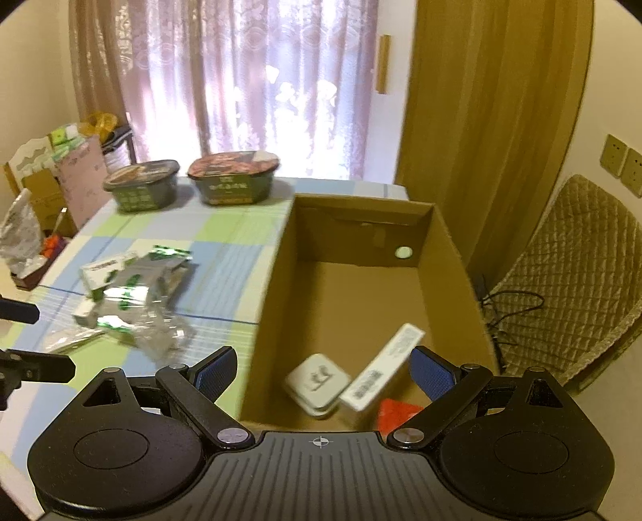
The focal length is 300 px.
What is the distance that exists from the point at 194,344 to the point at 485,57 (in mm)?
815

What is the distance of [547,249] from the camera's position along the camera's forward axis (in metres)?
0.629

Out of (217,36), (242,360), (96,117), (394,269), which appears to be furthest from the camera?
(96,117)

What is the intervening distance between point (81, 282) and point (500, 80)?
1.010m

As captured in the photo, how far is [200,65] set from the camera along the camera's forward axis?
3.720ft

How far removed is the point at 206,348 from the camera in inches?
15.04

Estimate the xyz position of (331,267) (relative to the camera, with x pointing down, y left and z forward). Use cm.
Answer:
(-1.9, -1.9, 49.7)

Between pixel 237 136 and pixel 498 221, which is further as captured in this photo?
pixel 237 136

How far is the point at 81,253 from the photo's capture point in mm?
512

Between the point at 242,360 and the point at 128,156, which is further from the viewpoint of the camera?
the point at 128,156

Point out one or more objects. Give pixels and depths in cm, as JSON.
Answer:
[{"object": "white square plug adapter", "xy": [317, 383], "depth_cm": 31.7}, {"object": "small red packet", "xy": [395, 413], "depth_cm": 27.3}, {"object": "open brown cardboard box", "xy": [445, 257], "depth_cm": 36.7}, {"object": "white box", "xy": [381, 367], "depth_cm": 28.9}]

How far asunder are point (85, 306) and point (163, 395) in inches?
17.07

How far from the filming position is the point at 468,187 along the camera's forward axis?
0.713 metres

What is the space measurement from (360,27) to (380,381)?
1.454 m

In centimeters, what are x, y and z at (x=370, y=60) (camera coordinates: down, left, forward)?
(-102.6, -23.8, 112.4)

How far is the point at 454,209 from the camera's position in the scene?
76.6 cm

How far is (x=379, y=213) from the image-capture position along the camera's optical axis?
430 millimetres

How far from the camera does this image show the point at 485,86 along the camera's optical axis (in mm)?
516
